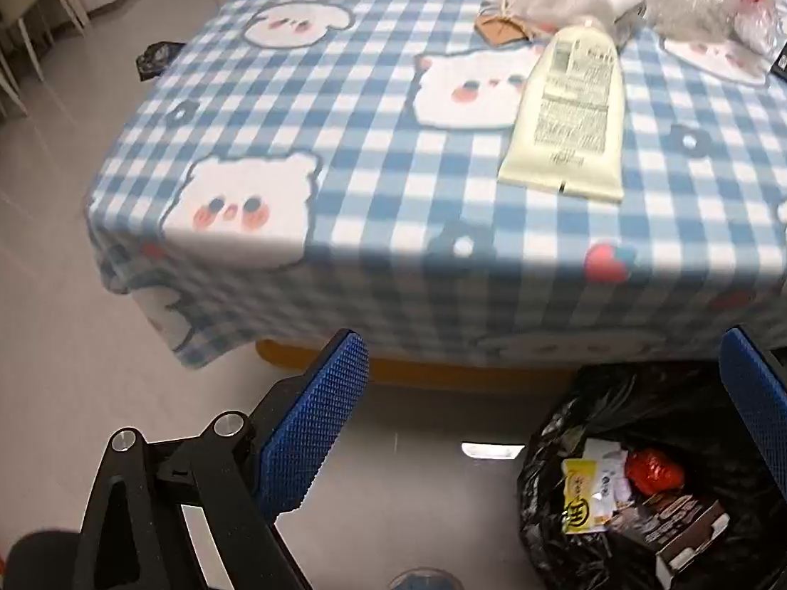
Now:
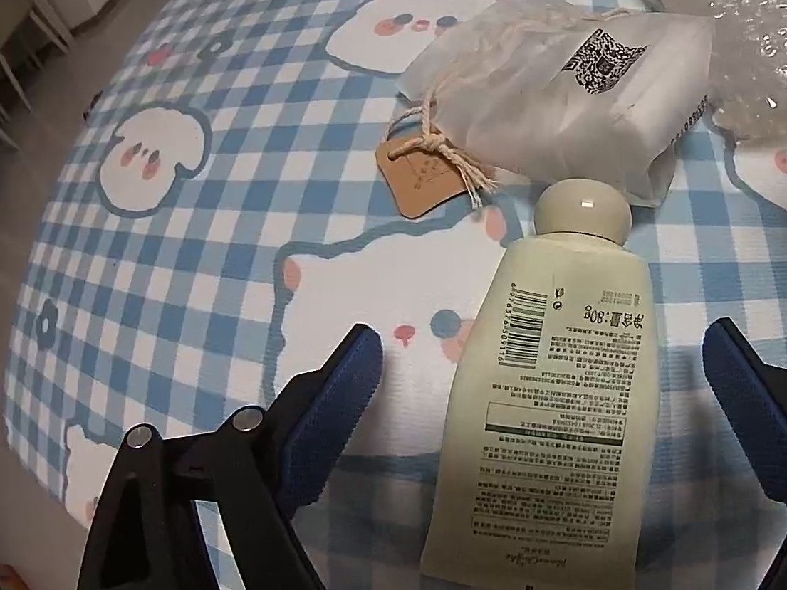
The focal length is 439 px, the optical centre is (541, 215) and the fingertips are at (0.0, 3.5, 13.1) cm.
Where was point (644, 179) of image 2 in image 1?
[613, 26]
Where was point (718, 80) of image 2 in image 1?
[655, 6]
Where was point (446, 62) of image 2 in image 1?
out of view
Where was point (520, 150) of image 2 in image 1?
[553, 18]
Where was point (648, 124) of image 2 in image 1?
[614, 1]
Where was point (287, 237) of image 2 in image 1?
[421, 50]
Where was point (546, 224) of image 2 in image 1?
[569, 28]
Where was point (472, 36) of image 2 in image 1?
out of view
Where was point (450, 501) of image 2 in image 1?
[522, 130]
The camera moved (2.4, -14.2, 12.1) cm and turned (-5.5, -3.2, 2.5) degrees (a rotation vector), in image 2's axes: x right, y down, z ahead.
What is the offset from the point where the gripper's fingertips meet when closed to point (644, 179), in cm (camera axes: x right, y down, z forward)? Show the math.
Match in image 1: (613, 26)
Lens distortion: too large to triangulate
Estimated depth: about 13.4 cm
Right of the camera = (x - centre x) * depth / focal length = (644 - 541) * 13.4 / 439 = 3.1 cm
Down from the camera = (y - centre y) * depth / focal length = (179 - 215) * 13.4 / 439 = -1.1 cm
Offset = (right, down, depth) - fingertips = (3.1, -1.1, 13.4) - (0.0, 3.5, 13.1) = (3.1, -4.6, 0.3) cm
Between the fingers? no
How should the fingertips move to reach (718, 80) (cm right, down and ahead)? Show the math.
Match in image 1: (655, 6)
Lens distortion: too large to triangulate
Estimated depth: about 17.0 cm
Right of the camera: about 7.6 cm
Down from the camera: about -5.7 cm
Offset = (right, down, depth) - fingertips = (7.6, -5.7, 17.0) - (0.0, 3.5, 13.1) = (7.6, -9.2, 3.9) cm
Between the fingers? no
